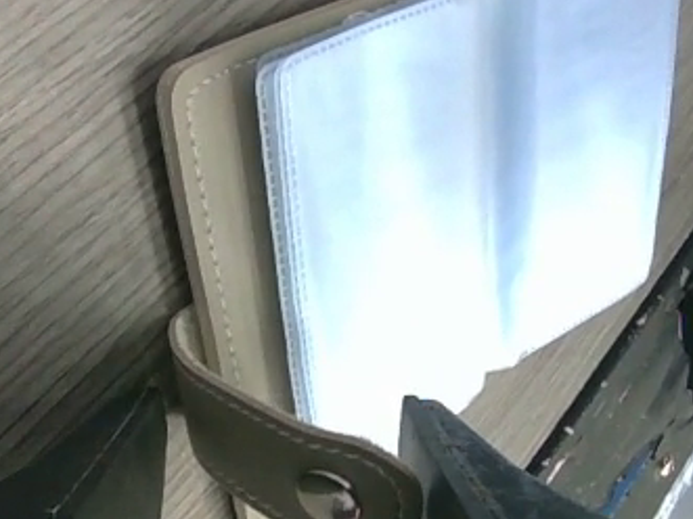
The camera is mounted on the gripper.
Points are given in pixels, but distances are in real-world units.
Straight-line distance, the spot at (x=572, y=254) to the spot at (x=206, y=509)?
Answer: 4.2 inches
Straight-line distance, the spot at (x=562, y=118) to the spot at (x=191, y=352)?
Answer: 3.9 inches
Straight-line distance, the spot at (x=172, y=465) to the spot at (x=352, y=358)?
Answer: 1.5 inches
Which of the spot at (x=191, y=352) or the spot at (x=562, y=118) is the shorter distance from the camera?
Answer: The spot at (x=191, y=352)
which one closer to camera, the spot at (x=572, y=254) or the spot at (x=172, y=465)?
Answer: The spot at (x=172, y=465)
Could you estimate how far the spot at (x=352, y=358) is from the camera?
Answer: 6.7 inches
